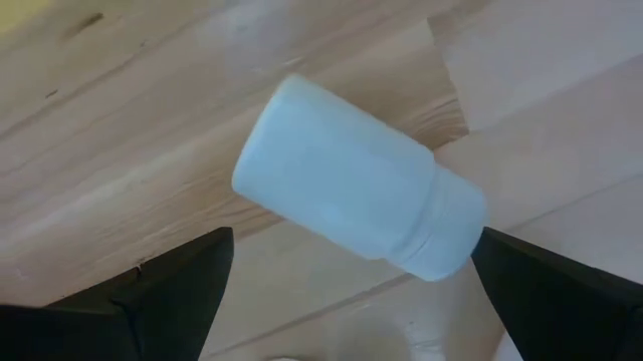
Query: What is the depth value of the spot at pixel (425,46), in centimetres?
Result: Around 11.3 centimetres
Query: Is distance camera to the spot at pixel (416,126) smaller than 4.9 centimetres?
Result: Nope
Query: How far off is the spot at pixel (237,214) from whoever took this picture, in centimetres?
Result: Around 13.0 centimetres
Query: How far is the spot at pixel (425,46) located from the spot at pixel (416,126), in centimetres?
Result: Around 2.8 centimetres
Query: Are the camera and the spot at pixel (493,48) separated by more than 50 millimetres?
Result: Yep
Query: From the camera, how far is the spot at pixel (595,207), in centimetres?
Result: Around 12.9 centimetres
